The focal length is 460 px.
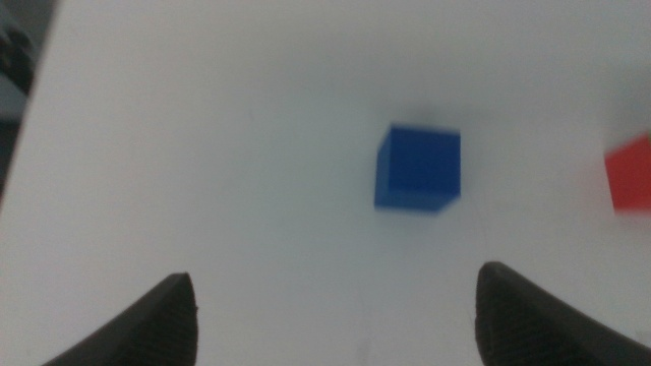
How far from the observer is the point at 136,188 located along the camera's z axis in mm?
337

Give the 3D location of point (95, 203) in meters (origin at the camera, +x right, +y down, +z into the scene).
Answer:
(-0.164, 0.015, 0.331)

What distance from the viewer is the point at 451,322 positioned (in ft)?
1.070

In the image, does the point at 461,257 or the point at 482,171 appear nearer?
the point at 461,257

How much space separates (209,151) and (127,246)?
8.9 cm

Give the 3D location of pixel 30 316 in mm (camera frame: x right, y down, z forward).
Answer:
(-194, 89, 305)

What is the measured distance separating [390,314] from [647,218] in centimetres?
22.1

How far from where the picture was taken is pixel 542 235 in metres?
0.352

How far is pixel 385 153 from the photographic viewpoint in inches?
13.06

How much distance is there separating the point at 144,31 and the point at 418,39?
231 millimetres

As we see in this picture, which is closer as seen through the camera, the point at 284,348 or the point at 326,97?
the point at 284,348

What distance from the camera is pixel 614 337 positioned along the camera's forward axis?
79 mm

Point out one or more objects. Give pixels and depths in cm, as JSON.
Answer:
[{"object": "blue cube", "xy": [417, 167], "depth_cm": 30.8}]

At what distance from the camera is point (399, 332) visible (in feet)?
1.054

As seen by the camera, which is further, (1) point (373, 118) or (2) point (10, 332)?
(1) point (373, 118)

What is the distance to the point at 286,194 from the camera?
0.346 metres

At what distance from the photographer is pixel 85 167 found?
0.339m

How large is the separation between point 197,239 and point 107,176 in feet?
0.269
